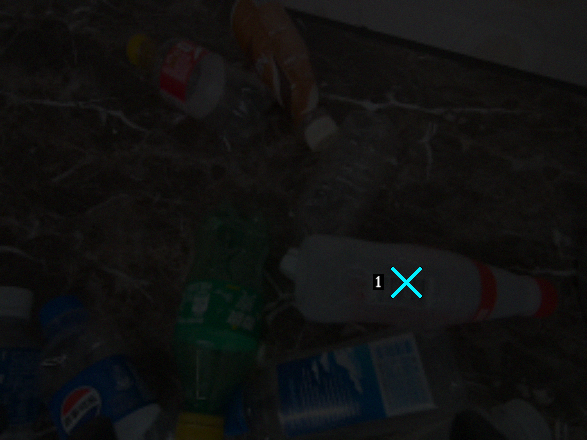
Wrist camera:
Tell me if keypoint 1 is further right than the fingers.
Yes

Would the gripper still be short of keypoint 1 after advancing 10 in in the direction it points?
No

